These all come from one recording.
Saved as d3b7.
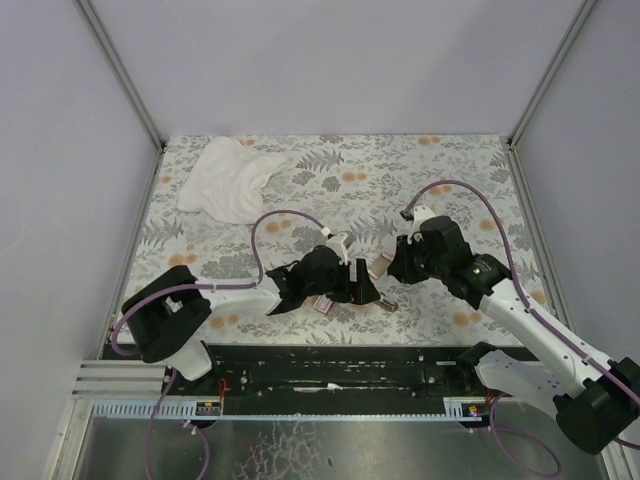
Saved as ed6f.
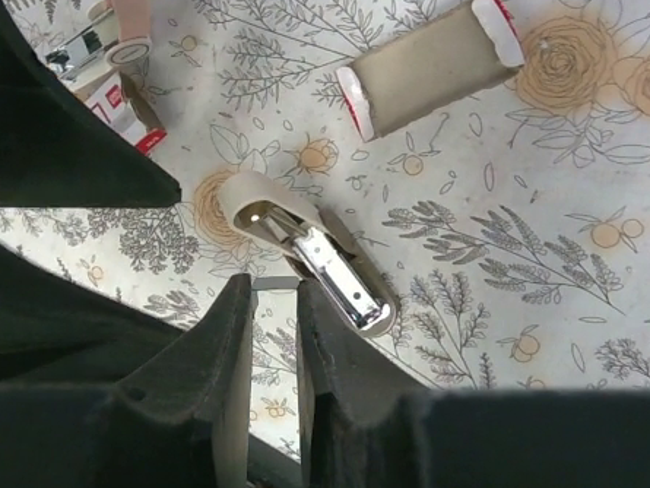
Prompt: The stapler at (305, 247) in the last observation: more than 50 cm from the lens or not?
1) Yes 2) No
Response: 2) No

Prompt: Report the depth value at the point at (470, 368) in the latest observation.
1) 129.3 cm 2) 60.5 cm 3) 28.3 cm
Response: 3) 28.3 cm

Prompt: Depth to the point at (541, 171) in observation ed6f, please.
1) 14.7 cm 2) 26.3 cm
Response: 2) 26.3 cm

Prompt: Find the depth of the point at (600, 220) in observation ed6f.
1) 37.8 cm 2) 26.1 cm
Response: 2) 26.1 cm

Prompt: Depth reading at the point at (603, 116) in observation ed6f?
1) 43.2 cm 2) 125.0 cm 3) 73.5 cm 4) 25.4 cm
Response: 4) 25.4 cm

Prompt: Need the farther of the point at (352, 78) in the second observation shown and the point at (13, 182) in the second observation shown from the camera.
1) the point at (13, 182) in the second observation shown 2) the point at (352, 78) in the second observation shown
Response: 2) the point at (352, 78) in the second observation shown

